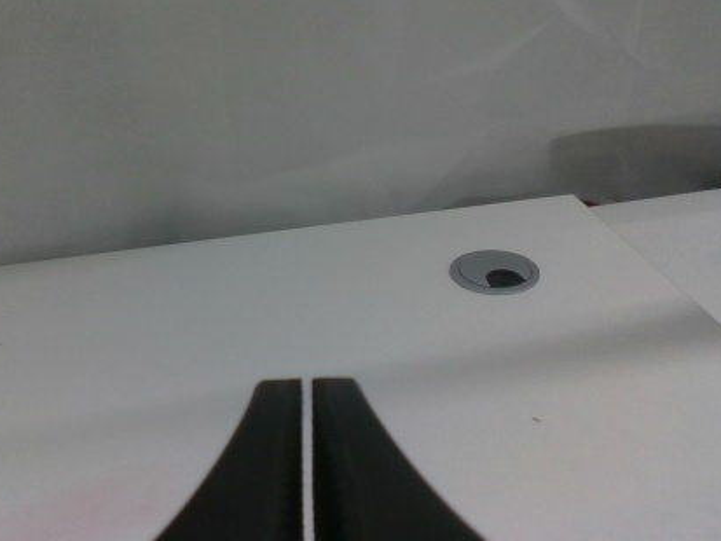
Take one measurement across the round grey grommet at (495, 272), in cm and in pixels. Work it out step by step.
Actual span ≈ 5.6 cm
Opposite edges: (451, 272), (538, 272)
Span in pixels = 538 − 451 = 87 px
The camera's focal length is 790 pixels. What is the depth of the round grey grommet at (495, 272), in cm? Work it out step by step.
Depth = focal length × actual span ÷ span in pixels = 790 × 5.6 ÷ 87 = 50.9 cm
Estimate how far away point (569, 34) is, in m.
0.620
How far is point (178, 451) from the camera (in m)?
0.392
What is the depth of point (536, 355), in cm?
44.3
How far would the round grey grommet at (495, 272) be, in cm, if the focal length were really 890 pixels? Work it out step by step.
Depth = focal length × actual span ÷ span in pixels = 890 × 5.6 ÷ 87 = 57.3 cm
